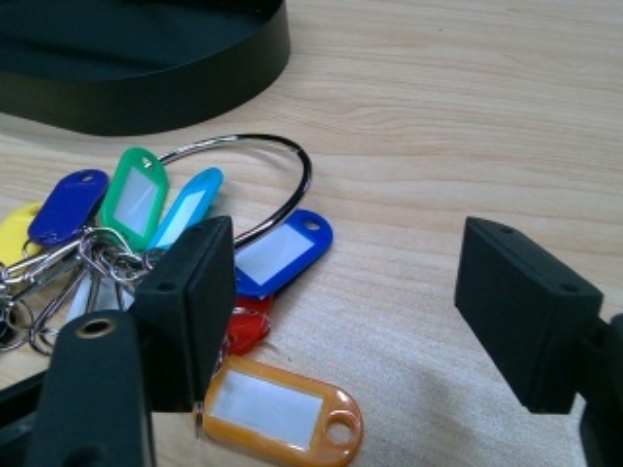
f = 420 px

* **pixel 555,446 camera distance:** 0.104m
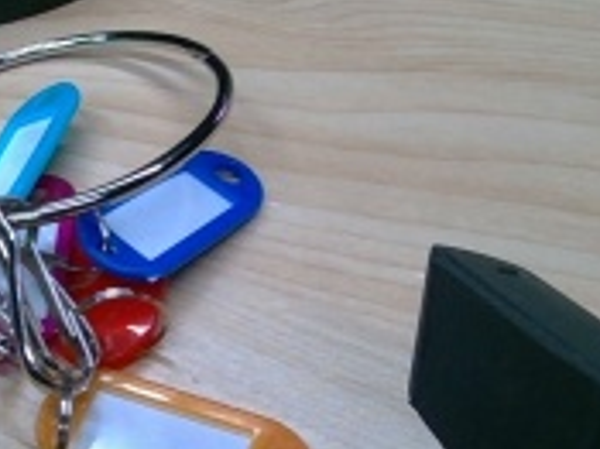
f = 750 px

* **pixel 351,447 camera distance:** 0.127m
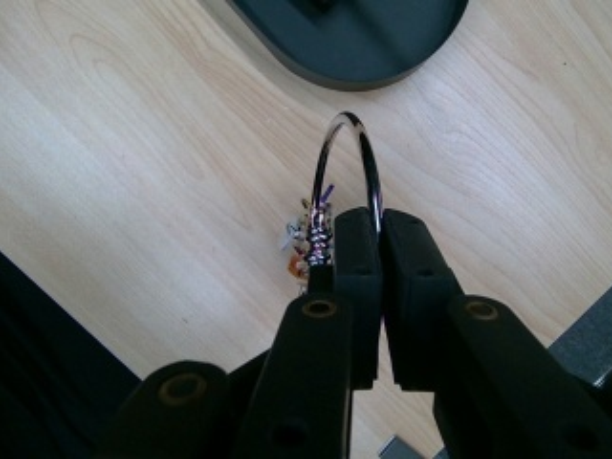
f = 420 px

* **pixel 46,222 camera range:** 0.302m
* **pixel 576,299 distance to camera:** 0.310m
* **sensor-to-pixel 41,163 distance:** 0.298m
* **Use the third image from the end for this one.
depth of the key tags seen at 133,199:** 0.158m
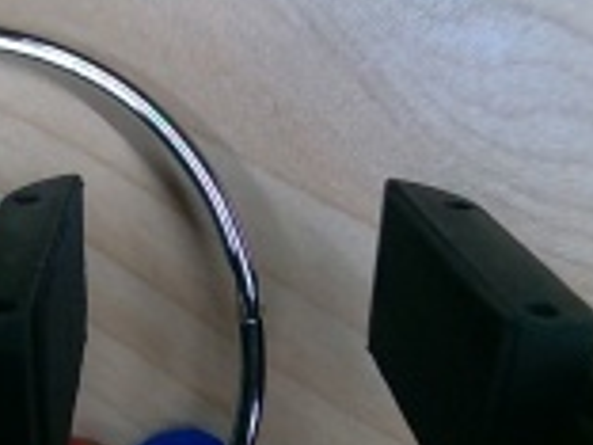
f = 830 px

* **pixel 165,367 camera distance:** 0.126m
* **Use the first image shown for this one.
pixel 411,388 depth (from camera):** 0.116m
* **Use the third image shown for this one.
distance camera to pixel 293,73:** 0.292m
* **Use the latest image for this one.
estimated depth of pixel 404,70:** 0.129m
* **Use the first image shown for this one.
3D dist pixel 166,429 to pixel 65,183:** 0.118m
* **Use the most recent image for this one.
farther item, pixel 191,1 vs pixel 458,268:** pixel 191,1
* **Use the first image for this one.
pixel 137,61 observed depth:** 0.254m
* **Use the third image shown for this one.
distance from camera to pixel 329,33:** 0.288m
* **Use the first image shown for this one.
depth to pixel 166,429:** 0.114m
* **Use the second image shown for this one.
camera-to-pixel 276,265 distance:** 0.153m
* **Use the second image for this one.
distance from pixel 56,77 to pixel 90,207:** 0.078m
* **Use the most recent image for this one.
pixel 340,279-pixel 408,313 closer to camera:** pixel 408,313
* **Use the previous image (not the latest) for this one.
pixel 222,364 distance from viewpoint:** 0.312m
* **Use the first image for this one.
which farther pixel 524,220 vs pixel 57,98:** pixel 57,98
